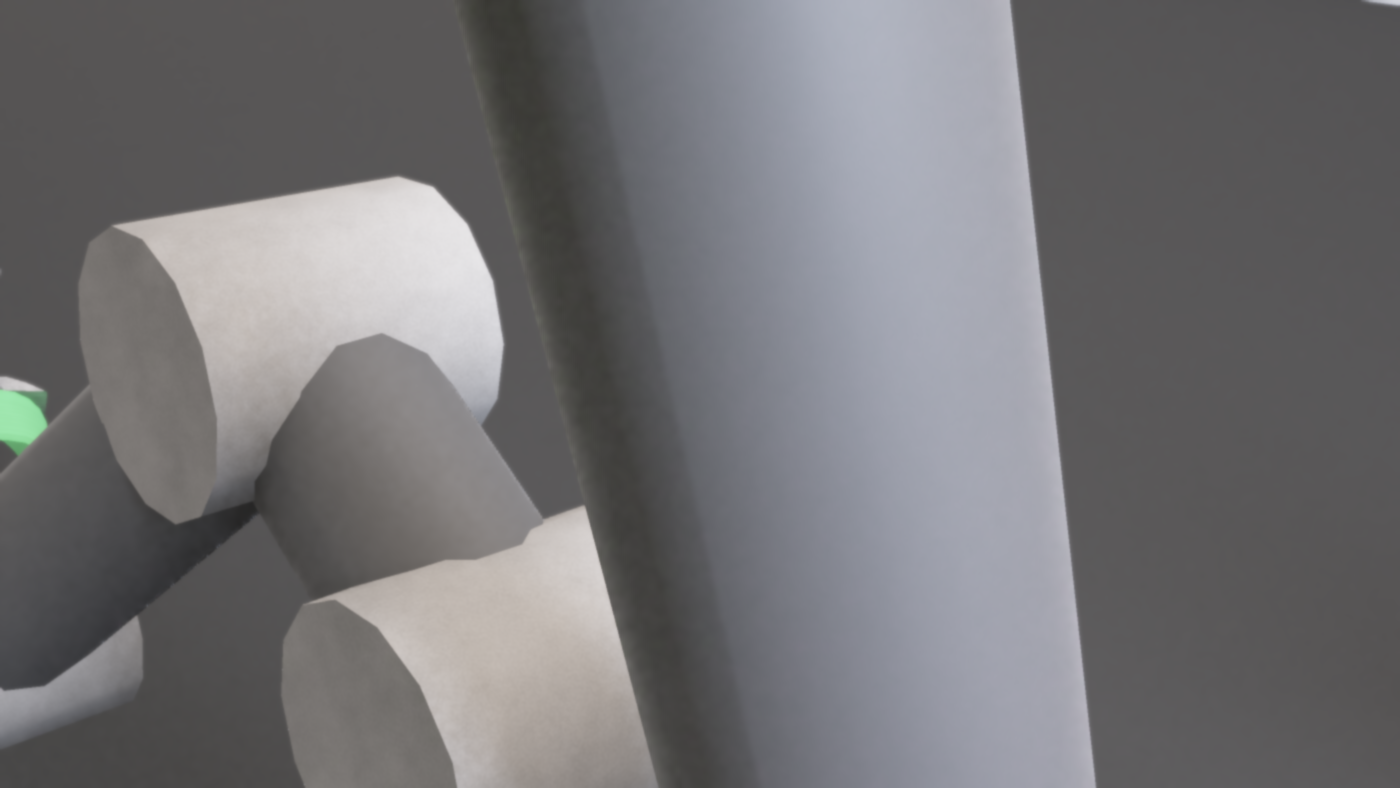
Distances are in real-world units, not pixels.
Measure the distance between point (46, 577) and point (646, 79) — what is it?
38.3 centimetres

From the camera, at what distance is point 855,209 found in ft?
0.706

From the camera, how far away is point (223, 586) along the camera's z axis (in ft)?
2.922

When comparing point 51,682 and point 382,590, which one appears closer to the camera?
point 382,590

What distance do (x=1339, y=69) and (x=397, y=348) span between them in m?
2.520

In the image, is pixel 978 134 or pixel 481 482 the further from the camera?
pixel 481 482

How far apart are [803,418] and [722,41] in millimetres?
54

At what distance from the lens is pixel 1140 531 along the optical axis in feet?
3.143

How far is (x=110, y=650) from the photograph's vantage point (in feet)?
1.926

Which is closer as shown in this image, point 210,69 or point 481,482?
point 481,482

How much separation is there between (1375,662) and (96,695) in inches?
23.69

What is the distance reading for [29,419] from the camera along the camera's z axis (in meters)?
0.713

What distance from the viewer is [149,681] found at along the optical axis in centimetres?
79.4

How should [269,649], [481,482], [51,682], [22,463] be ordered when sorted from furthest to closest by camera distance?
[269,649] → [51,682] → [22,463] → [481,482]

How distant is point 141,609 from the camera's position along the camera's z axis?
0.555 meters

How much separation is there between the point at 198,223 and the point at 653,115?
27.4 centimetres

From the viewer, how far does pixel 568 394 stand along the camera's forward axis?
0.252m

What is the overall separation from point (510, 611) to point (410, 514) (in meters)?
0.043

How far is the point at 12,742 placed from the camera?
1.922 feet

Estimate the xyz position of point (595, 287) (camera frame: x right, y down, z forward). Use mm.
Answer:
(-15, -15, 229)

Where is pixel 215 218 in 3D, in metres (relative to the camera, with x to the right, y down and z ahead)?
(-0.136, -0.049, 0.455)

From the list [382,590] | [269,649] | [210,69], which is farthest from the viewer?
[210,69]

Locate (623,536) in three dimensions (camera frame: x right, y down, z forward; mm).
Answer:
(-12, 22, 252)
